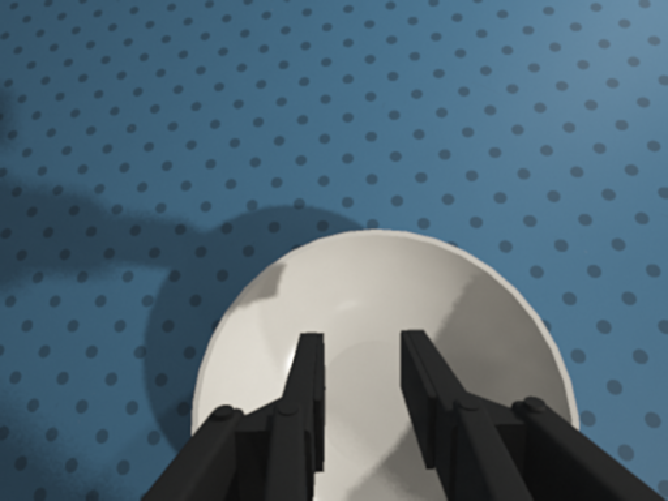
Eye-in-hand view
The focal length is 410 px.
**What depth would a depth sensor at the camera report for the bowl located at 364,350?**
It's about 25.7 centimetres away.

**How far does the surface at 633,279 lie from the point of view of this shot?**
The surface at 633,279 sits about 25.6 centimetres away.

**Say the depth of the surface at 298,4.**
34.9 centimetres, roughly.

